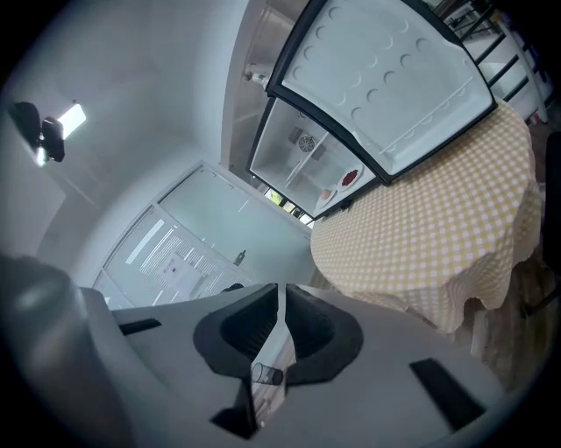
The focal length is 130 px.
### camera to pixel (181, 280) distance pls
4.0 feet

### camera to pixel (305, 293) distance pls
0.3 feet

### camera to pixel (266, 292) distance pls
0.3 feet

